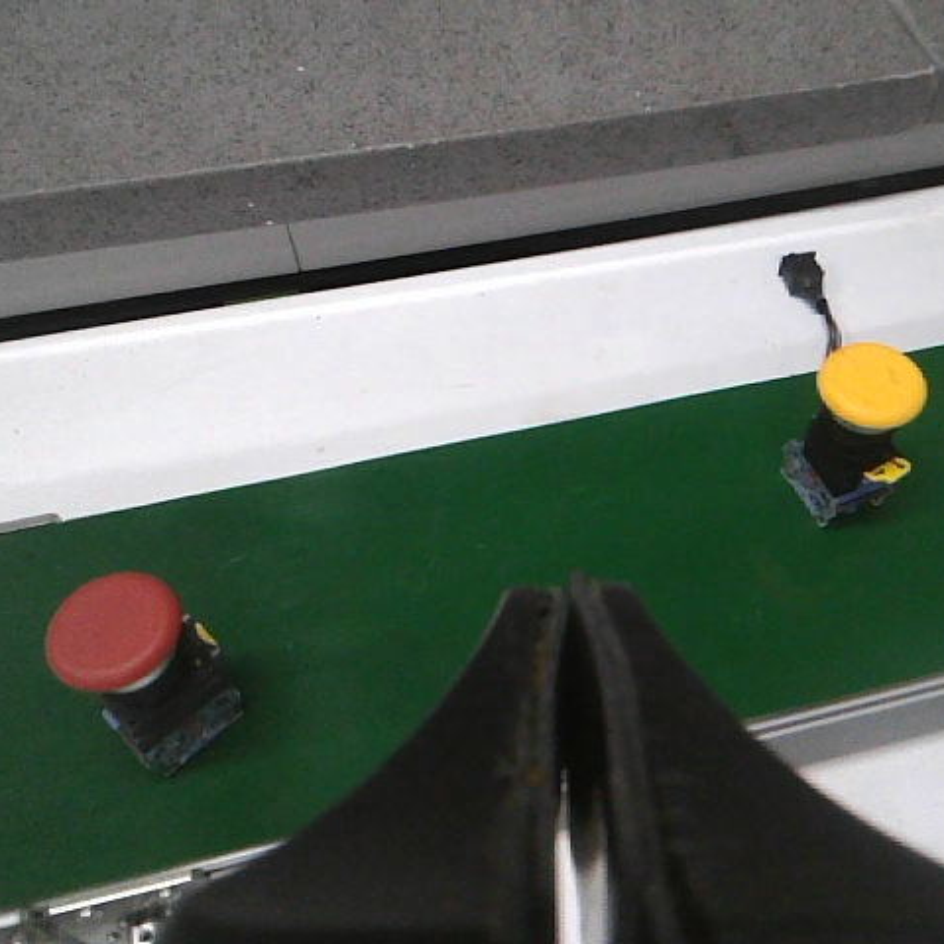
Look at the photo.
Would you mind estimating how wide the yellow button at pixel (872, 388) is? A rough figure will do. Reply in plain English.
Looks like 37 mm.
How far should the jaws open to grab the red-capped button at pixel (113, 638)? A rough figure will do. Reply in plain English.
Something like 36 mm.
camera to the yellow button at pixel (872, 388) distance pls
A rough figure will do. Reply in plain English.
Depth: 347 mm.
